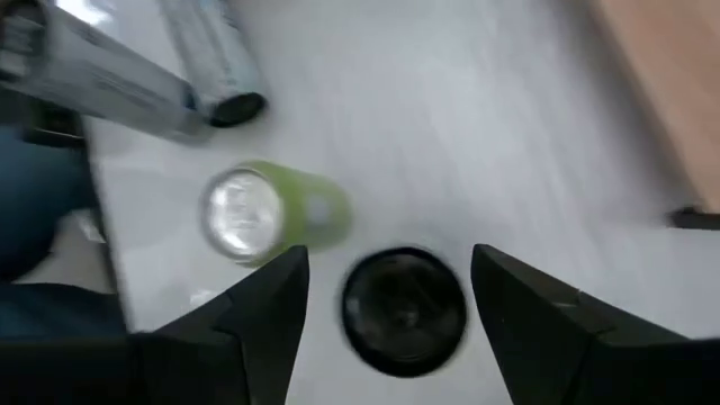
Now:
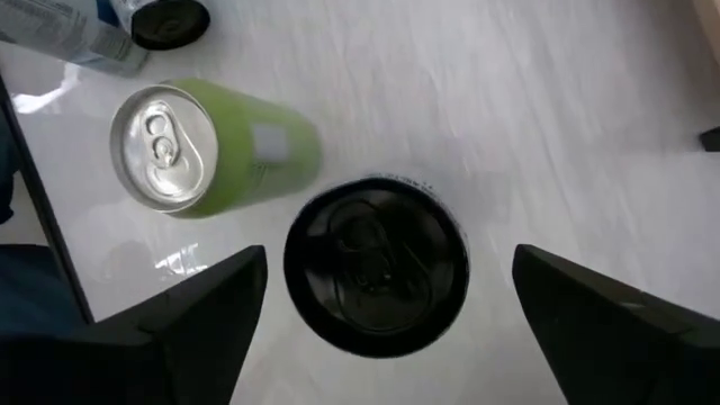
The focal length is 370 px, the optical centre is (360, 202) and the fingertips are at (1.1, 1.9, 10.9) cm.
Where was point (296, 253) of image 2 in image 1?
[345, 299]
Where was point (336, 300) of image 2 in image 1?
[373, 333]
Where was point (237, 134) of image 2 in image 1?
[294, 204]
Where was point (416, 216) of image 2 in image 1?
[431, 275]
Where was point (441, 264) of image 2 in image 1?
[451, 309]
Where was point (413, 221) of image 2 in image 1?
[429, 278]
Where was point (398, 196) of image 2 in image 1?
[419, 259]
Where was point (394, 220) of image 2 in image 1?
[414, 276]
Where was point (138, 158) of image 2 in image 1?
[219, 220]
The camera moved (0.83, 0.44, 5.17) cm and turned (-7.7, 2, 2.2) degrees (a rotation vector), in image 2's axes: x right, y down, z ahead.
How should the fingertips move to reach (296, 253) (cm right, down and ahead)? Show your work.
Match in image 1: (345, 299)
Lens distortion: small
Corrected for the turn = (345, 299) rotated by (7.7, -2, -2.2) degrees = (335, 248)
Parallax in x = 335 - 296 = 39 px
Pixels from centre = 335 - 360 = -25 px
Depth = (focal length * move right - pixels from centre * move ahead) / parallax = (370 * 0.83 - (-25) * 5.17) / 39 = (307.1 - (-129.25)) / 39 = 436.35 / 39 = 11.2 cm
Right of the camera = (x - centre x) * depth / focal length = (296 - 360) * 11.2 / 370 = -1.9 cm
Down from the camera = (y - centre y) * depth / focal length = (253 - 202) * 11.2 / 370 = 1.5 cm
From the fingertips = (right, down, depth) - fingertips = (-1.9, 1.5, 11.2) - (1.1, 1.9, 10.9) = (-3.0, -0.4, 0.3) cm
Would the fingertips close on that exact spot? maybe
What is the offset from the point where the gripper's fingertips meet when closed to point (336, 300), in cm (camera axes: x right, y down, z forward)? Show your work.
Match in image 1: (373, 333)
Lens distortion: small
Corrected for the turn = (373, 333) rotated by (7.7, -2, -2.2) degrees = (364, 279)
Parallax in x = 364 - 336 = 28 px
Pixels from centre = 364 - 360 = 4 px
Depth = (focal length * move right - pixels from centre * move ahead) / parallax = (370 * 0.83 - 4 * 5.17) / 28 = (307.1 - 20.68) / 28 = 286.42 / 28 = 10.2 cm
Right of the camera = (x - centre x) * depth / focal length = (336 - 360) * 10.2 / 370 = -0.7 cm
Down from the camera = (y - centre y) * depth / focal length = (300 - 202) * 10.2 / 370 = 2.7 cm
From the fingertips = (right, down, depth) - fingertips = (-0.7, 2.7, 10.2) - (1.1, 1.9, 10.9) = (-1.8, 0.8, -0.7) cm
Would the fingertips close on that exact spot? yes
